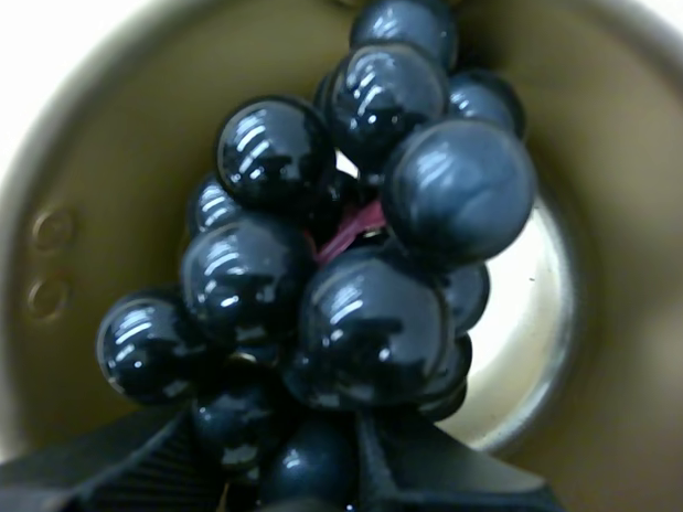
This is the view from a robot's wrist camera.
1. Please determine whether the surface at (142, 254) is closer to the camera than the surface at (13, 322).
1) Yes
2) No
2
2. What distance is the surface at (43, 425) from the camera at?
1) 4.9 centimetres
2) 2.6 centimetres
3) 9.3 centimetres
4) 1.4 centimetres
3
3. How far into the scene is the surface at (423, 457), counting from the camera?
1) 6.0 centimetres
2) 9.0 centimetres
1
4. depth of the surface at (170, 145)
1) 10.2 centimetres
2) 5.7 centimetres
3) 18.1 centimetres
1
5. Check whether the distance from the camera to the surface at (393, 427) is below 10 centimetres.
1) No
2) Yes
2
